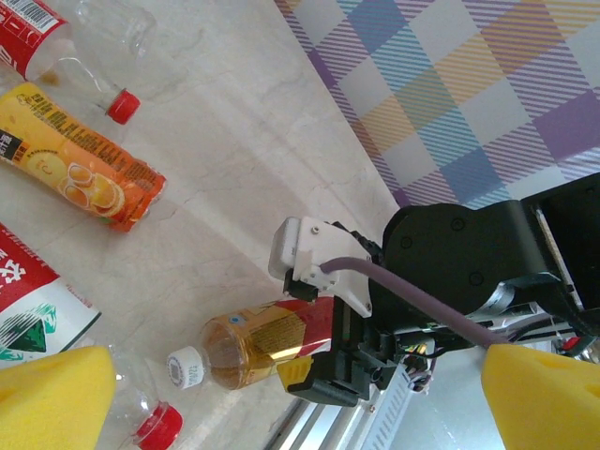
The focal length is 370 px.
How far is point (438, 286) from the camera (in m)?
0.175
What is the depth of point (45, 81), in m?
0.330
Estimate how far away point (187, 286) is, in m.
0.360
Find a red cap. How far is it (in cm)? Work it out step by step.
Pixel: (126, 103)
Edge pixels: (114, 120), (132, 94)
Apparent span = sqrt((132 - 114)^2 + (120 - 94)^2) = 32 px
Actual span: about 3.0 cm
Distance = focal length * actual span / apparent span = 370 * 3.0 / 32 = 34.7 cm
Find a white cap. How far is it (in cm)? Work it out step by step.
Pixel: (184, 363)
Edge pixels: (180, 350), (192, 385)
Apparent span = sqrt((192 - 180)^2 + (385 - 350)^2) = 37 px
Actual span: about 2.9 cm
Distance = focal length * actual span / apparent span = 370 * 2.9 / 37 = 29.0 cm
